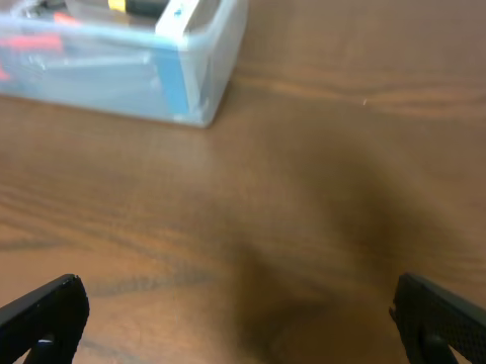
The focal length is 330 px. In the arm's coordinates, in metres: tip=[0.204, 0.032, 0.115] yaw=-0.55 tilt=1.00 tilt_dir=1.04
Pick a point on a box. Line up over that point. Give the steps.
Box: at (118, 64)
Spot straight below the gripper: (239, 348)
Gap right in the picture ≈ -0.089 m
Gap up in the picture ≈ 0.184 m
Picture right, in the arm's axes = (cos(yaw), sin(yaw)) = (cos(-0.55), sin(-0.55)) = (0.853, -0.523)
Picture up, in the arm's axes = (-sin(yaw), cos(yaw)) = (0.523, 0.853)
Move = gap right × picture right + gap up × picture up = -0.089 × (0.853, -0.523) + 0.184 × (0.523, 0.853) = (0.020, 0.203) m
New position = tip + move = (0.204, 0.032) + (0.020, 0.203) = (0.224, 0.235) m
Length of the move = √(0.020² + 0.203²) = 0.204 m
Lined up already (within 0.02 m)? 0.204 ≥ 0.02, so no
